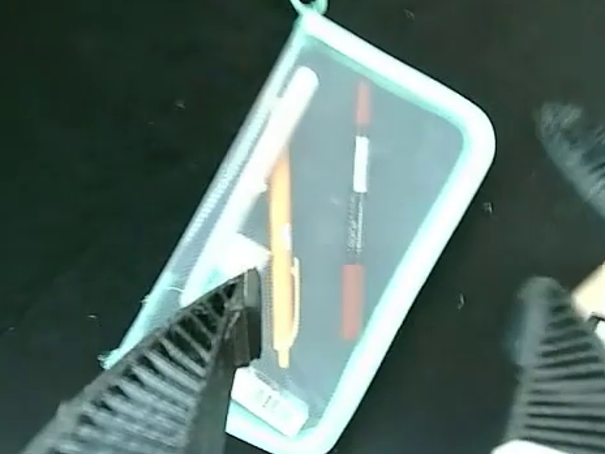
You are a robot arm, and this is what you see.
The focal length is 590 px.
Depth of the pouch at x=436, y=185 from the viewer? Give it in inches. 13.9
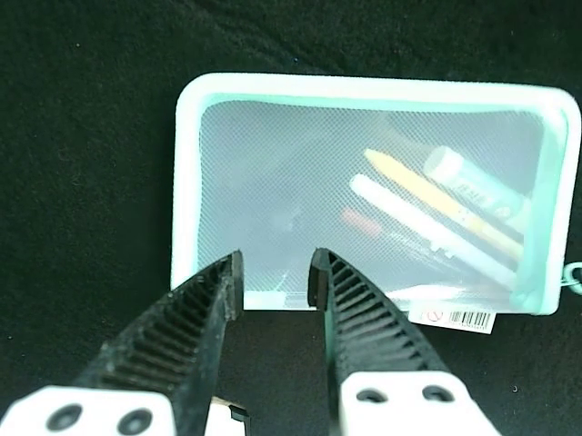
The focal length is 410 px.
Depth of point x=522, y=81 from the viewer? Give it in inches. 9.2
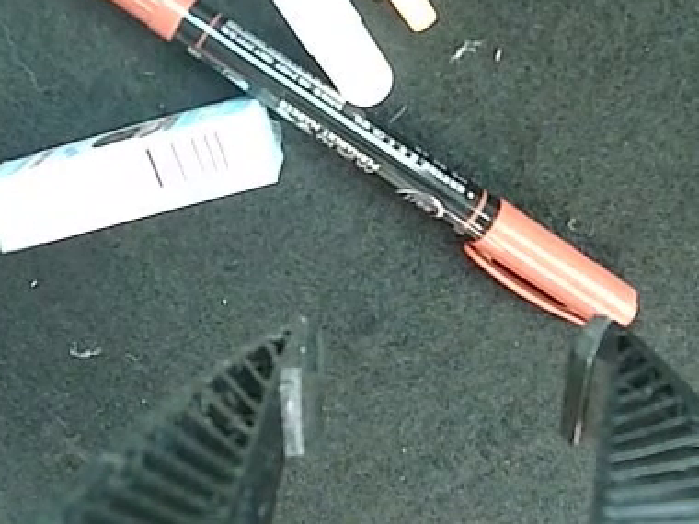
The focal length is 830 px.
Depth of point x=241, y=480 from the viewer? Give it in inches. 4.0
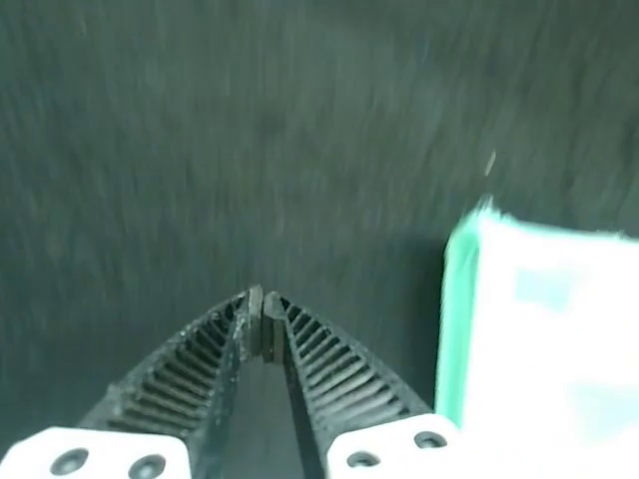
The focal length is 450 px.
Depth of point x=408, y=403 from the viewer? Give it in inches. 3.5
